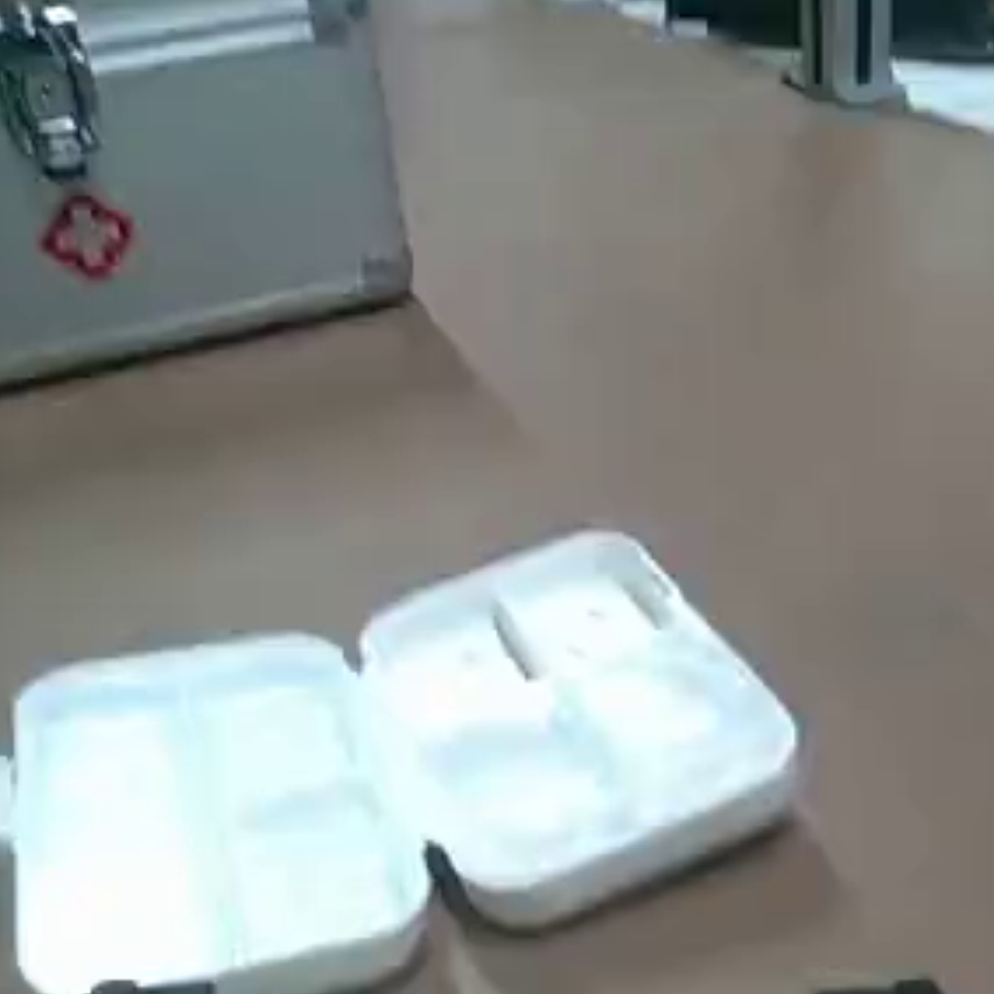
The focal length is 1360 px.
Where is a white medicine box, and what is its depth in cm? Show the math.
Pixel: (218, 810)
Edges: (14, 878), (762, 684)
Apparent size = √((762 − 14)² + (878 − 684)²) = 773 px
Actual size ≈ 15.3 cm
Distance from the camera = focal length × actual size ÷ apparent size = 1360 × 15.3 ÷ 773 = 26.9 cm
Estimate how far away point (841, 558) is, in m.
0.376
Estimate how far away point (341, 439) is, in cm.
46.9
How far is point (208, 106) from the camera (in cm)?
50.4
